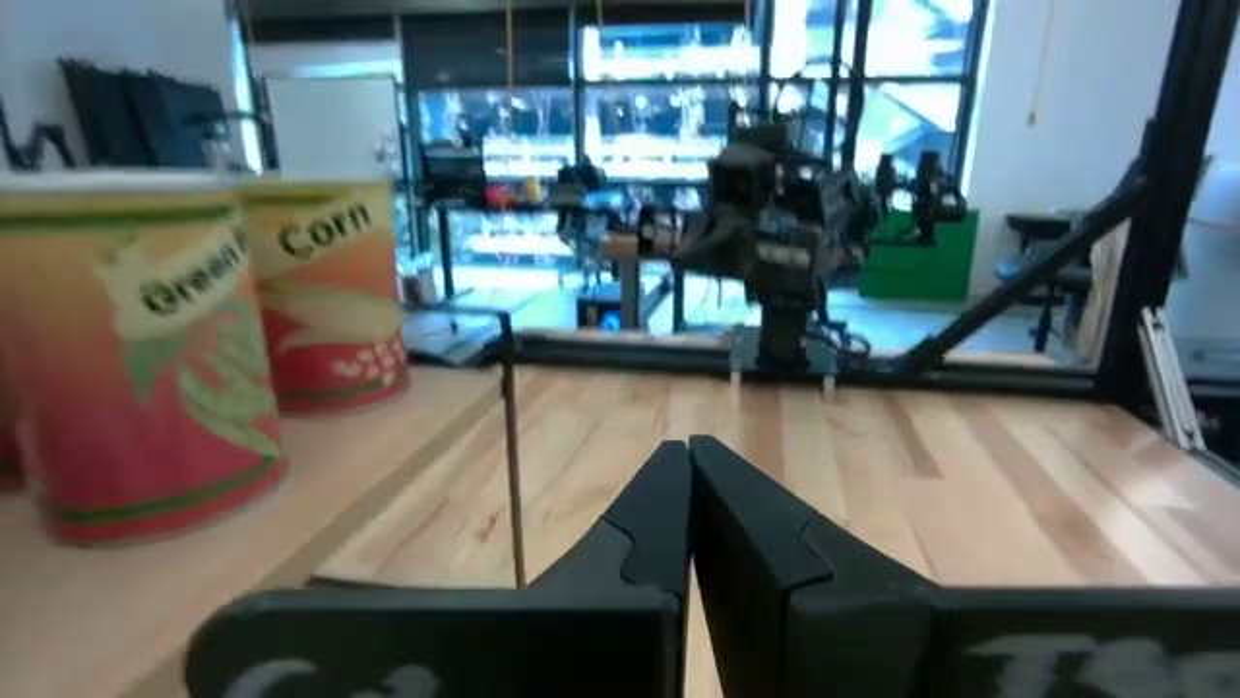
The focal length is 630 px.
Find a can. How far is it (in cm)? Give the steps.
Position in the image: (320, 222)
Edge pixels: (316, 182), (341, 407)
Size in pixels = √((341 − 316)² + (407 − 182)²) = 226 px
Real size ≈ 9.3 cm
Distance from the camera = focal length × real size / size in pixels = 630 × 9.3 / 226 = 25.9 cm
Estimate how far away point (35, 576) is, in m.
0.163
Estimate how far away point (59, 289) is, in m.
0.155
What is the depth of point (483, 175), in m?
4.268
